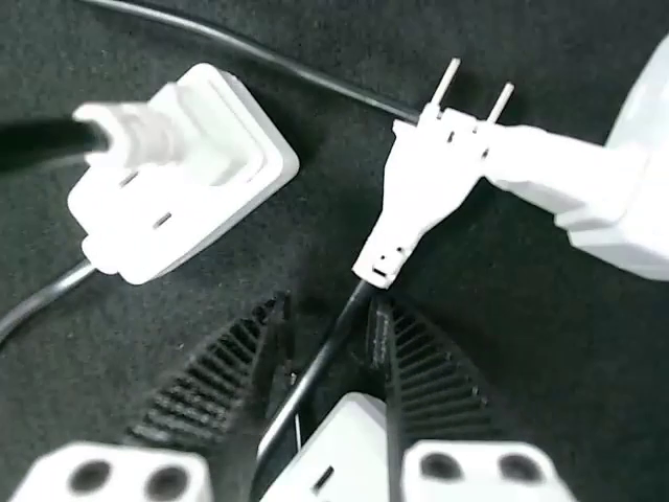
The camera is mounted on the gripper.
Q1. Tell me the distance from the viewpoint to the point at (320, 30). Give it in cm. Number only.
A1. 11

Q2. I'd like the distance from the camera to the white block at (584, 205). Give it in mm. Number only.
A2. 83

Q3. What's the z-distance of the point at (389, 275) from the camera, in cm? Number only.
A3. 10

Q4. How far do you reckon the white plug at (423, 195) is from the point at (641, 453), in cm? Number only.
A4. 8

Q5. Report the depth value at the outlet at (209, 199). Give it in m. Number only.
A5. 0.10

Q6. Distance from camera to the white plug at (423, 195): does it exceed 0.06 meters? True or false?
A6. true

